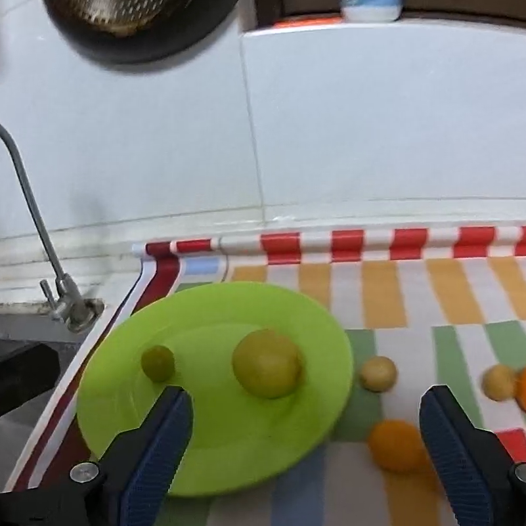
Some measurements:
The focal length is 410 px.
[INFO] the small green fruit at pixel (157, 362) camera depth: 30.1 centimetres
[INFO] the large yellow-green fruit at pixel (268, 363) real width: 5.1 centimetres
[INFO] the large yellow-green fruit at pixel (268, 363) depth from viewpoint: 26.9 centimetres
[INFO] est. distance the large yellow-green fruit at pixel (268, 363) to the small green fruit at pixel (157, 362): 9.7 centimetres
